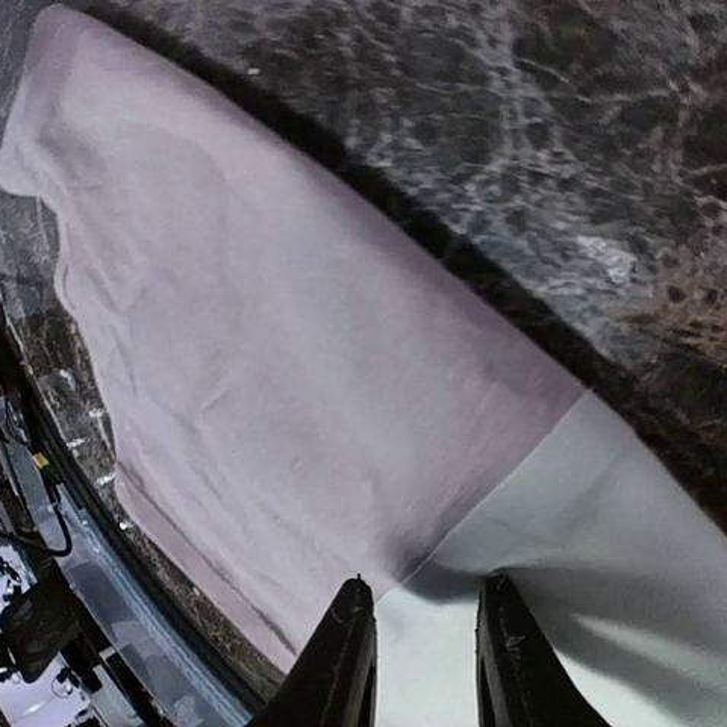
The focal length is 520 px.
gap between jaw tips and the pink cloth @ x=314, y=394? ~5.4 cm.
